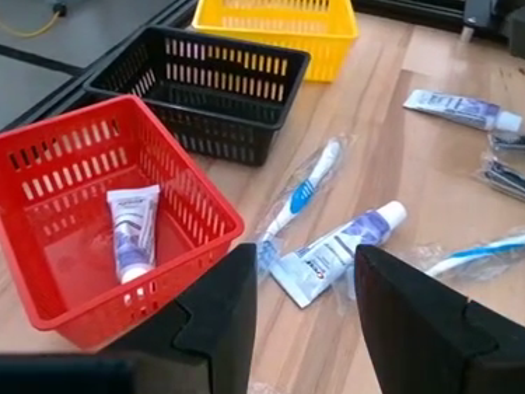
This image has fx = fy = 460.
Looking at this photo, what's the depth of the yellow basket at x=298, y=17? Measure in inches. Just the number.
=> 19.8
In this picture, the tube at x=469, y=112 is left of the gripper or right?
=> right
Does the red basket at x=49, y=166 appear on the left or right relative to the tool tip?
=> left
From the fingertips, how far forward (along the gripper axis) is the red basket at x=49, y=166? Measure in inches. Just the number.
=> 7.8
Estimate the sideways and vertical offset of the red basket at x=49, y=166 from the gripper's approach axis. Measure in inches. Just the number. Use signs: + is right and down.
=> [-6.3, 1.4]
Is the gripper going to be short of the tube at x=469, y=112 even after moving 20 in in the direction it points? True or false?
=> False.
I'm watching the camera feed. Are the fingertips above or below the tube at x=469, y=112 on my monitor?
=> Below.
